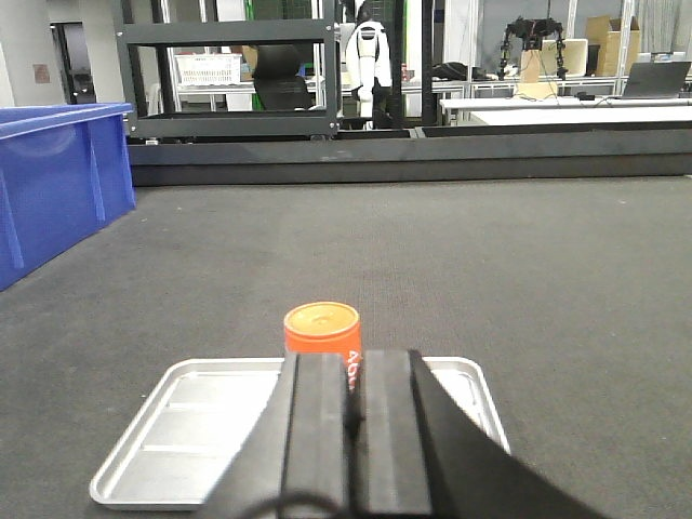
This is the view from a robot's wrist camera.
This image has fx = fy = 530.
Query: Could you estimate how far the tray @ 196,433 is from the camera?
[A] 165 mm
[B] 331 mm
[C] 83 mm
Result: [B]
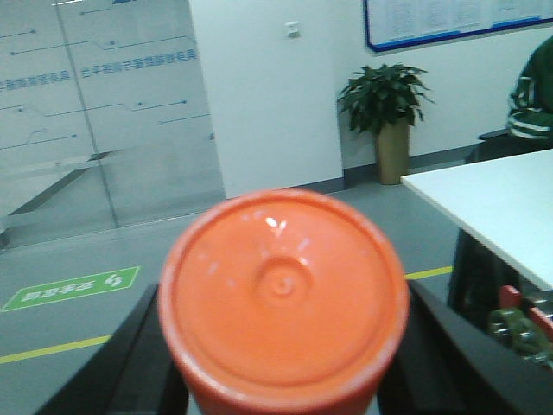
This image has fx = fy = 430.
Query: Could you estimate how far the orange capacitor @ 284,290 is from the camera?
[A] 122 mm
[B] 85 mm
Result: [B]
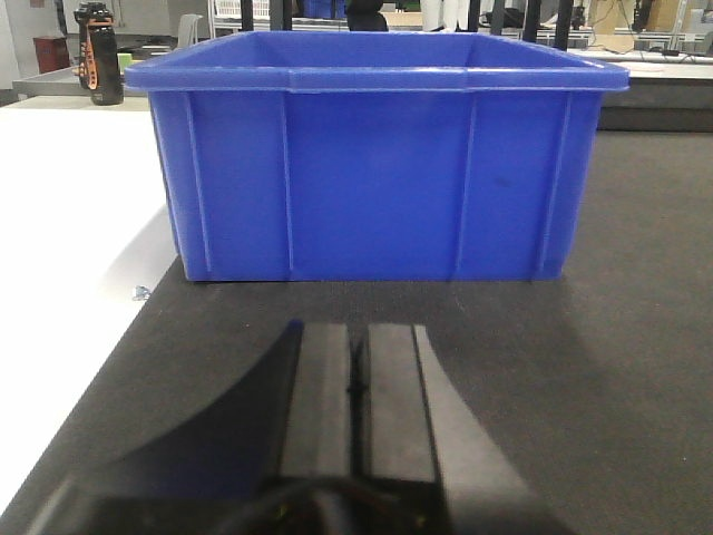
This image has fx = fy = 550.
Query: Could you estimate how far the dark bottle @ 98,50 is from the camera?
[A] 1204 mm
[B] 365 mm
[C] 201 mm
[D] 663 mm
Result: [A]
